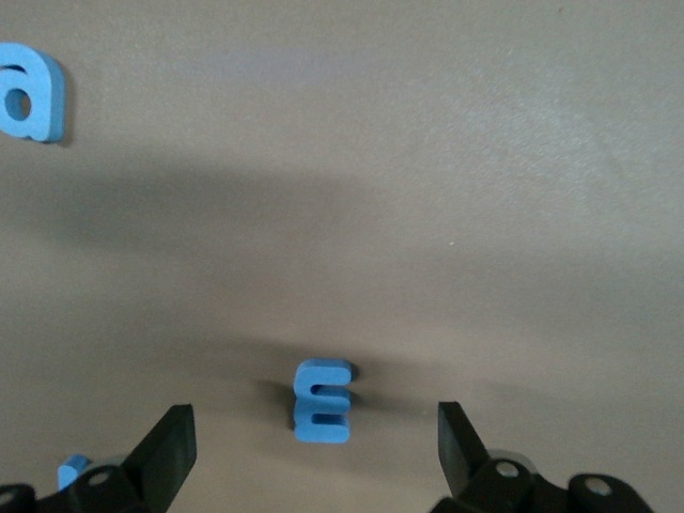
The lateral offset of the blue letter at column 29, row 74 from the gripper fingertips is 0.11m to the left.
